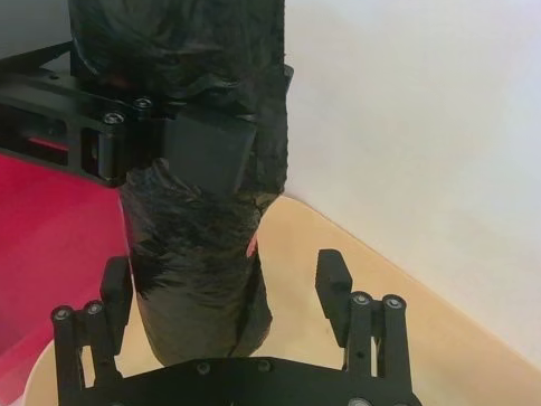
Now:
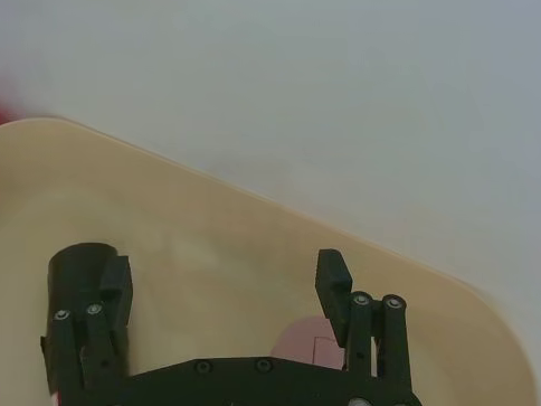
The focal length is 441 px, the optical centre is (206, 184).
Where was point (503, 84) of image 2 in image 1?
out of view
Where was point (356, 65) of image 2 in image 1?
out of view
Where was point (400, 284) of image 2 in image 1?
out of view
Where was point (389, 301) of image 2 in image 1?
on the gripper
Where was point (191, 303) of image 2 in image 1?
hidden
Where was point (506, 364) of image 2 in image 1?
out of view
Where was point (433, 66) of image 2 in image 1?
out of view
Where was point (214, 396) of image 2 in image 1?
on the gripper
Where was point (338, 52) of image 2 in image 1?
out of view
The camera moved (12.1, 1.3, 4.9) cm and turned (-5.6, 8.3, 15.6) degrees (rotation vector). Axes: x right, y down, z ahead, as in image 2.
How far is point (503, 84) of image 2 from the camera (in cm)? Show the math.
Match in image 1: out of view, so can't triangulate
Depth by eye ≈ 14.9 cm
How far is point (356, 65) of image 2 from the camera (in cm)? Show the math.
Match in image 1: out of view, so can't triangulate
Depth by eye ≈ 17.2 cm
